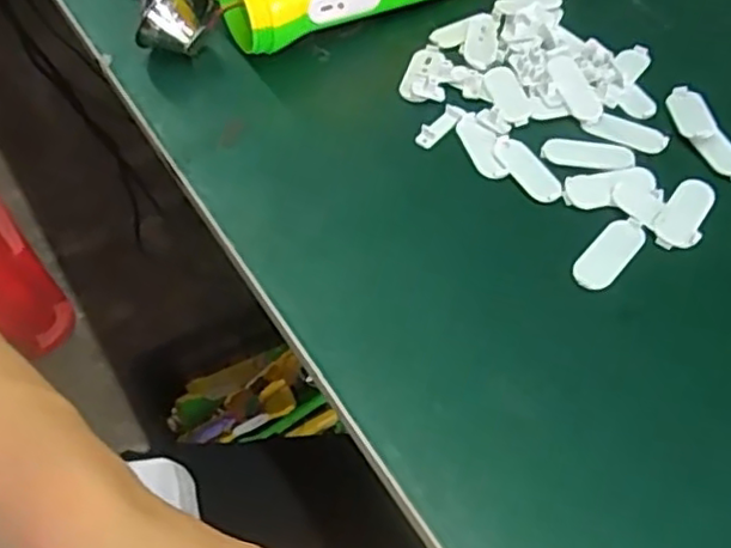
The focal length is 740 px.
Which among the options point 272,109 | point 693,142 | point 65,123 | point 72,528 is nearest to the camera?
point 72,528

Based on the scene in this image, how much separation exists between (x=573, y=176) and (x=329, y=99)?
153 millimetres

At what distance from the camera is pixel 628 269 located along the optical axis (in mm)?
341

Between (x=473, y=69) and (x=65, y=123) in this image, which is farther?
(x=65, y=123)

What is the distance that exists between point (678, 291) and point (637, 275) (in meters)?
0.021

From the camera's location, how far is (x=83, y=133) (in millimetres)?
1774

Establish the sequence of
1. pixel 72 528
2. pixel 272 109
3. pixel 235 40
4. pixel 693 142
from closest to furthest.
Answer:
1. pixel 72 528
2. pixel 693 142
3. pixel 272 109
4. pixel 235 40

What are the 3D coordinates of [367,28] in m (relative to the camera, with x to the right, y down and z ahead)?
(0.004, -0.158, 0.485)

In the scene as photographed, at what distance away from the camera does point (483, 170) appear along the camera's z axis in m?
0.391

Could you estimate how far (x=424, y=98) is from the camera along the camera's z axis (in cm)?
42.9

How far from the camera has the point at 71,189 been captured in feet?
5.824

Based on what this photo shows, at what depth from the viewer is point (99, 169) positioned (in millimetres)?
1771

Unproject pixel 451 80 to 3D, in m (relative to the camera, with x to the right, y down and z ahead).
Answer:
(0.053, -0.114, 0.436)

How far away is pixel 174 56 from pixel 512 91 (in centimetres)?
20.3

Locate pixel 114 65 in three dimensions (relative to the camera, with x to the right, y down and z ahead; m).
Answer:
(-0.143, -0.122, 0.465)

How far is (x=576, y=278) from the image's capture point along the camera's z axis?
33.9 centimetres

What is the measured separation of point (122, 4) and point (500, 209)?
30.3 cm

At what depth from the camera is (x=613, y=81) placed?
422 millimetres

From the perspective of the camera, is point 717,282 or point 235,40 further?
point 235,40

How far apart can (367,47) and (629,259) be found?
0.730 ft

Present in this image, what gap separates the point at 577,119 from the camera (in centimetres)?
40.8

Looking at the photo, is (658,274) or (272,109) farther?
(272,109)

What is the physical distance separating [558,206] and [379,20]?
0.652 ft
